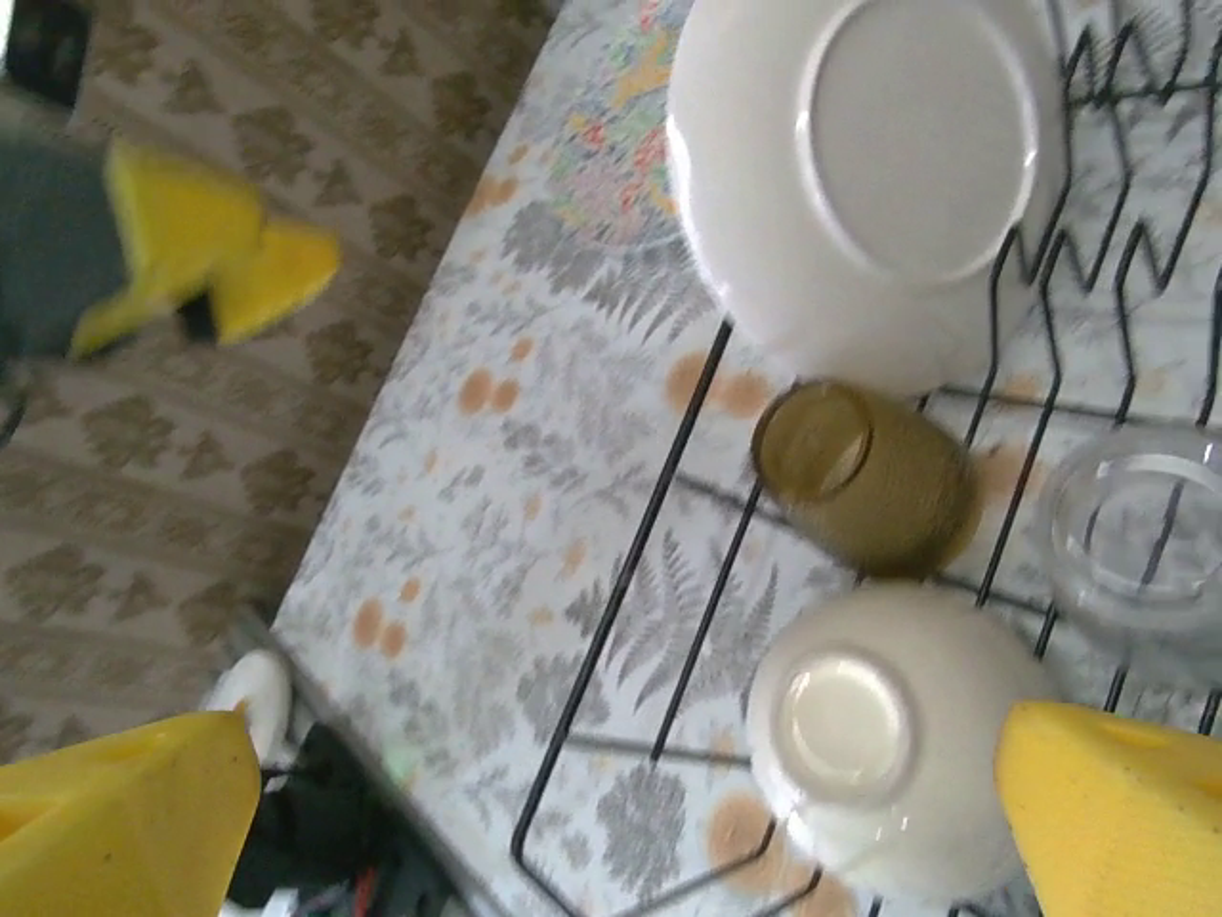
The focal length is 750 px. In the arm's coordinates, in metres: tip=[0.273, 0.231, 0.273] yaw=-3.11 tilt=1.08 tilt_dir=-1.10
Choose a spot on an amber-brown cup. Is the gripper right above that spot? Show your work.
Amber-brown cup: pixel (863, 472)
Spot straight below the gripper: (1055, 803)
Error right in the picture ≈ -0.014 m
Error up in the picture ≈ 0.100 m
Picture right, in the arm's axes = (cos(yaw), sin(yaw)) = (cos(-3.11), sin(-3.11)) = (-1.000, -0.032)
Picture up, in the arm's axes = (-sin(yaw), cos(yaw)) = (0.032, -1.000)
Move = error right × picture right + error up × picture up = -0.014 × (-1.000, -0.032) + 0.100 × (0.032, -1.000) = (0.017, -0.100) m
Goal = tip + move = (0.273, 0.231) + (0.017, -0.100) = (0.290, 0.131) m
Length of the move = √(0.017² + (-0.100)²) = 0.101 m
Lined up (within 0.02 m)? 0.101 ≥ 0.02, so no
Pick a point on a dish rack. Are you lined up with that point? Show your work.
Dish rack: pixel (1135, 58)
Spot straight below the gripper: (1055, 803)
Error right in the picture ≈ 0.118 m
Error up in the picture ≈ 0.311 m
Picture right, in the arm's axes = (cos(yaw), sin(yaw)) = (cos(-3.11), sin(-3.11)) = (-1.000, -0.032)
Picture up, in the arm's axes = (-sin(yaw), cos(yaw)) = (0.032, -1.000)
Move = error right × picture right + error up × picture up = 0.118 × (-1.000, -0.032) + 0.311 × (0.032, -1.000) = (-0.108, -0.315) m
Goal = tip + move = (0.273, 0.231) + (-0.108, -0.315) = (0.165, -0.084) m
Length of the move = √((-0.108)² + (-0.315)²) = 0.333 m
Lined up (within 0.02 m)? 0.333 ≥ 0.02, so no
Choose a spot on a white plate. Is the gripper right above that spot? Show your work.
White plate: pixel (863, 144)
Spot straight below the gripper: (1055, 803)
Error right in the picture ≈ 0.017 m (measured in the arm's xy plane; from this camera angle, the point appears left of the landing spot)
Error up in the picture ≈ 0.219 m
Picture right, in the arm's axes = (cos(yaw), sin(yaw)) = (cos(-3.11), sin(-3.11)) = (-1.000, -0.032)
Picture up, in the arm's axes = (-sin(yaw), cos(yaw)) = (0.032, -1.000)
Move = error right × picture right + error up × picture up = 0.017 × (-1.000, -0.032) + 0.219 × (0.032, -1.000) = (-0.010, -0.220) m
Goal = tip + move = (0.273, 0.231) + (-0.010, -0.220) = (0.263, 0.011) m
Length of the move = √((-0.010)² + (-0.220)²) = 0.220 m
Lined up (within 0.02 m)? 0.220 ≥ 0.02, so no
